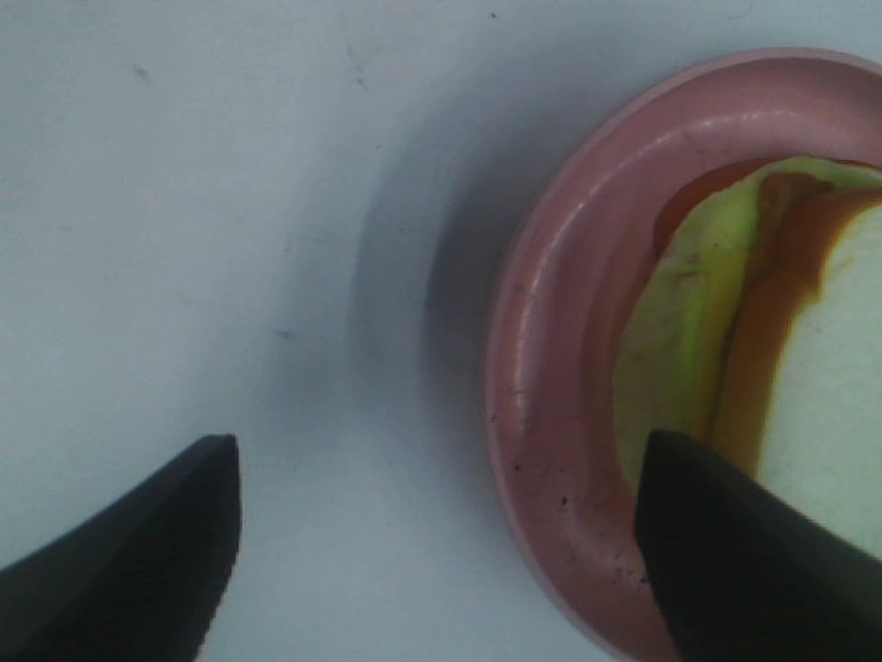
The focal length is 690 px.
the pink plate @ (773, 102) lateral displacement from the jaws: 11.0 centimetres to the right
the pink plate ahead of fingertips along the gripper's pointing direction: 12.8 centimetres
